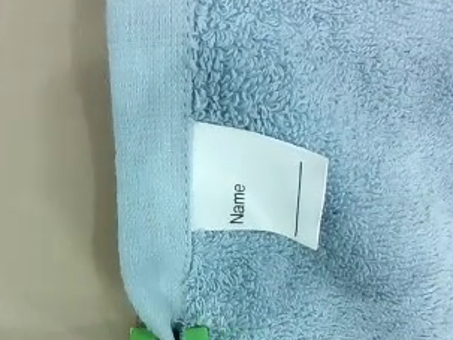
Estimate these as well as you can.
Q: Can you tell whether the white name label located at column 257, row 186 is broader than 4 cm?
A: no
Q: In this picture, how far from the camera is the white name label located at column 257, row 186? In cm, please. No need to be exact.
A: About 14 cm from the camera.
